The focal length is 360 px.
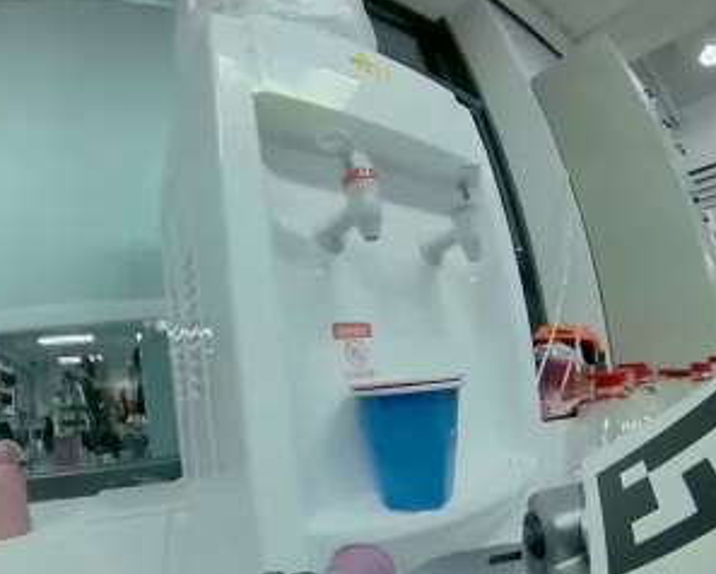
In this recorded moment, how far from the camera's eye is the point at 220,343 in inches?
7.84

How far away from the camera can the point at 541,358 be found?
4.114 ft

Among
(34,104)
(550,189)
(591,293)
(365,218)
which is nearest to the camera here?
(365,218)

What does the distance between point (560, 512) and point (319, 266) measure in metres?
0.211

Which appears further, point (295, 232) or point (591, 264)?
point (591, 264)

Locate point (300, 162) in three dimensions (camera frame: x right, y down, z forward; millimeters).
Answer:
(-42, -98, 289)

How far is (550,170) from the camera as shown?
5.180 ft

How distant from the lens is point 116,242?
0.785 metres

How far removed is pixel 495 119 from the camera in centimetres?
181.3

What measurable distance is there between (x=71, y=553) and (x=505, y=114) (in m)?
2.170

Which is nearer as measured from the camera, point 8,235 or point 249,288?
point 249,288

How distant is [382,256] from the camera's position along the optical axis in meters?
0.309

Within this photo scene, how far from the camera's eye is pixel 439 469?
19.6 cm

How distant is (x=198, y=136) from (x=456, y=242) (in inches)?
8.65

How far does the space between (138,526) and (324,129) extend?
50.0 cm

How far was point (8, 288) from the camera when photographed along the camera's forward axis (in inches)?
23.71

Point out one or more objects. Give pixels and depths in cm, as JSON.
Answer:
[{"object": "dispenser", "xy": [300, 264], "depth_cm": 25.8}]

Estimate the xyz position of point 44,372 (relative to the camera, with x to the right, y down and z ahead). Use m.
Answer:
(-0.718, 0.155, 0.635)
